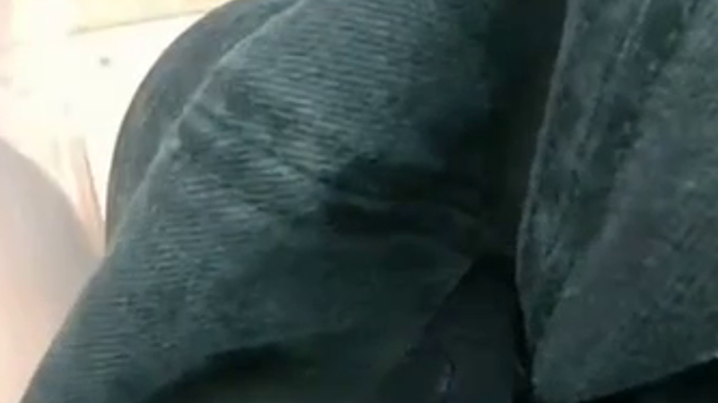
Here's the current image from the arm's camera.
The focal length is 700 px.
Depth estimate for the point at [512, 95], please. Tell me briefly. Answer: Close to 9.3 cm.
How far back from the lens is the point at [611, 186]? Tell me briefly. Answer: Looks like 7.5 cm.
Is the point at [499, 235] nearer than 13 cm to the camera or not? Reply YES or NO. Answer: YES
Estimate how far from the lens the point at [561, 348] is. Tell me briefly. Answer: Its depth is about 7.2 cm.
